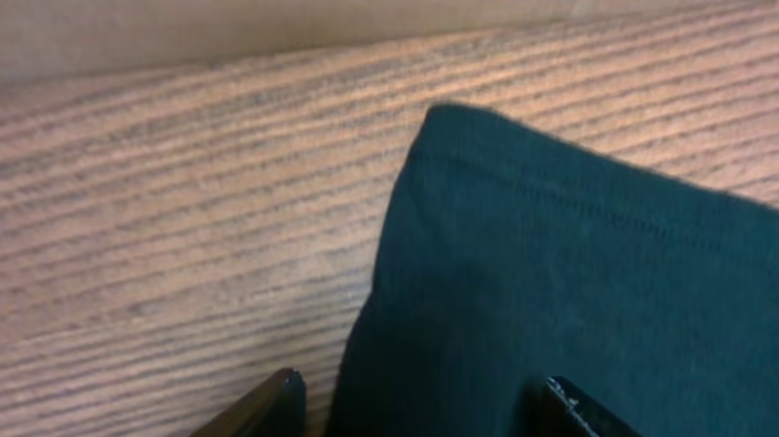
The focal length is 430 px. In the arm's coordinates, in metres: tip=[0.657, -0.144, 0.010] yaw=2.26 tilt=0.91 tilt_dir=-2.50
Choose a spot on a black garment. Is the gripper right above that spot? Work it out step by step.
Black garment: at (590, 272)
Where the gripper would land: (419, 397)
Error right in the image ≈ 0.047 m
Error up in the image ≈ 0.034 m
Image right, in the arm's axes = (cos(yaw), sin(yaw)) = (cos(2.26), sin(2.26)) = (-0.636, 0.772)
Image up, in the arm's axes = (-sin(yaw), cos(yaw)) = (-0.772, -0.636)
Move = error right * image right + error up * image up = 0.047 * (-0.636, 0.772) + 0.034 * (-0.772, -0.636) = (-0.056, 0.015) m
Goal = tip + move = (0.657, -0.144) + (-0.056, 0.015) = (0.601, -0.129) m
Length of the move = sqrt((-0.056)^2 + 0.015^2) = 0.058 m
Lined up (within 0.02 m)? 0.058 >= 0.02, so no
